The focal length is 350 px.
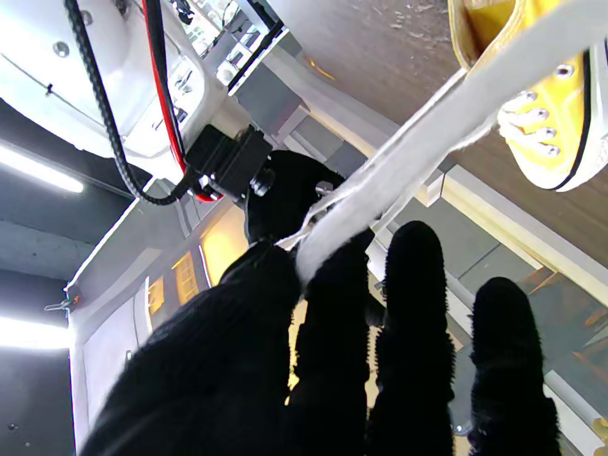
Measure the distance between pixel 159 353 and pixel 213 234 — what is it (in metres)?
0.81

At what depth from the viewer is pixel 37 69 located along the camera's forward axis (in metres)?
0.20

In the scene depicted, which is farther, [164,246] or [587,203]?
[164,246]

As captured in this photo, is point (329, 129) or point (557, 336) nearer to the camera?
point (557, 336)

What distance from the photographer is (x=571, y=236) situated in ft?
1.32

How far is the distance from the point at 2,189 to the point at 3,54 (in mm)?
3721

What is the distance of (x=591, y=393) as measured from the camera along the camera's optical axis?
35.3 centimetres

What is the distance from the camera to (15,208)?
312.3cm

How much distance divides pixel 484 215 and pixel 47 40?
1.725 feet

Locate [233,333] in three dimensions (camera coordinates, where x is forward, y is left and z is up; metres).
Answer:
(0.067, 0.013, -0.020)

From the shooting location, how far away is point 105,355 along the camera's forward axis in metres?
0.94

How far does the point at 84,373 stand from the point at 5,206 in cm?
286.7

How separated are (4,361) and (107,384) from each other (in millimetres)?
2437

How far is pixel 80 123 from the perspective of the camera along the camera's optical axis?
213 millimetres

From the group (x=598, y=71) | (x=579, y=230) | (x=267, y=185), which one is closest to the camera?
(x=598, y=71)

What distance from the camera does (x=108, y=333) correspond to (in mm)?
975

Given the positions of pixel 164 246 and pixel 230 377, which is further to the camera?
pixel 164 246

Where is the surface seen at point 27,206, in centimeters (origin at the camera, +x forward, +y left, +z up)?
(319.0, 238.9, 18.5)

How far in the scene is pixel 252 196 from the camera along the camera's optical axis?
25.0cm

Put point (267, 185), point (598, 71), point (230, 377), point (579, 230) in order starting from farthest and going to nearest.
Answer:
point (579, 230), point (267, 185), point (598, 71), point (230, 377)

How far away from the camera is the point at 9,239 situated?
10.023 feet

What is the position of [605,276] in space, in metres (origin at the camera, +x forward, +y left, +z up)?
(0.380, -0.359, -0.057)

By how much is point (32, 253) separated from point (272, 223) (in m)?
3.72
